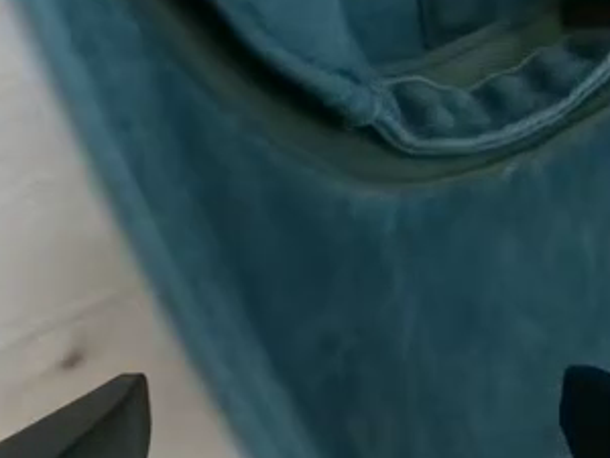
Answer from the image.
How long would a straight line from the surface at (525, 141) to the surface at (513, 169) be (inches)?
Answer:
The vector from the surface at (525, 141) to the surface at (513, 169) has a length of 0.2in.
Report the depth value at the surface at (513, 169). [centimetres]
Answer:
In camera coordinates, the surface at (513, 169) has a depth of 13.0cm.
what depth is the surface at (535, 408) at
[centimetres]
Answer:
The range from the camera to the surface at (535, 408) is 13.9cm.
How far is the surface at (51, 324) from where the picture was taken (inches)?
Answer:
The surface at (51, 324) lies at roughly 5.2in from the camera.
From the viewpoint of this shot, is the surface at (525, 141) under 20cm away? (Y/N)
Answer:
Y
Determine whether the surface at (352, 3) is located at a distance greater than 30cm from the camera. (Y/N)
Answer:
N
